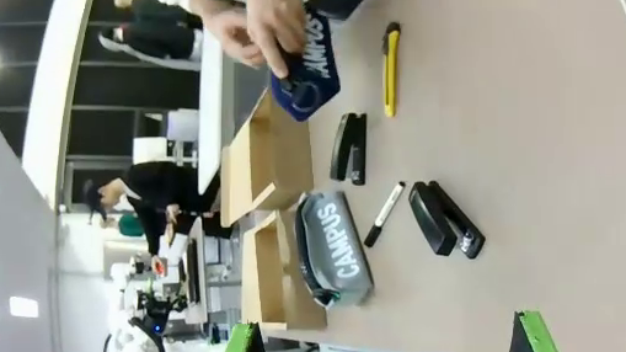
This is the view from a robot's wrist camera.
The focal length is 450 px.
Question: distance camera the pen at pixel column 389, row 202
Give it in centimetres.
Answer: Roughly 66.3 cm from the viewpoint.

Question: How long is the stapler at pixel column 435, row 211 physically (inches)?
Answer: I make the stapler at pixel column 435, row 211 about 4.5 in.

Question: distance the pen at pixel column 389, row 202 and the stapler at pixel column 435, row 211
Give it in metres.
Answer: Straight line: 0.158 m.

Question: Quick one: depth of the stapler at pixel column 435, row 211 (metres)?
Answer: I'd say 0.513 m.

